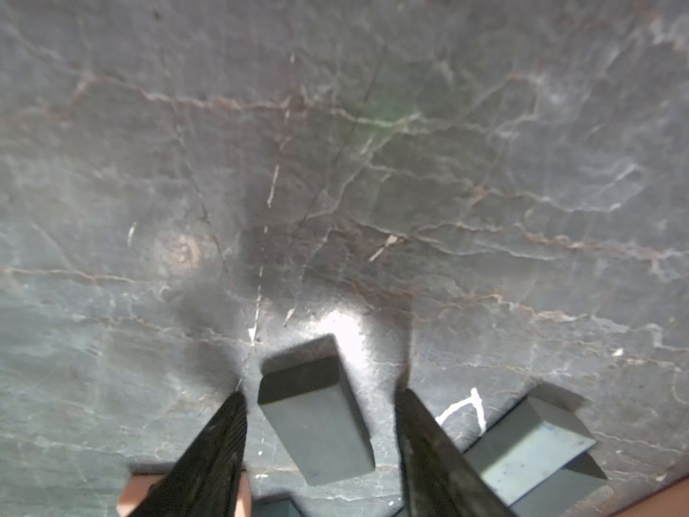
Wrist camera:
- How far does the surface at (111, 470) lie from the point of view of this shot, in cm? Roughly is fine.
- 10 cm
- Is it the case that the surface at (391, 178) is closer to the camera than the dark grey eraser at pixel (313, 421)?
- Yes
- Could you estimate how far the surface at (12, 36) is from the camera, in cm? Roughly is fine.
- 4 cm
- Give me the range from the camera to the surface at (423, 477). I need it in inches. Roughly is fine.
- 3 in
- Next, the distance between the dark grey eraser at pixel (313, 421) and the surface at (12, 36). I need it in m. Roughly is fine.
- 0.10 m
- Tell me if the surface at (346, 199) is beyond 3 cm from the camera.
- Yes
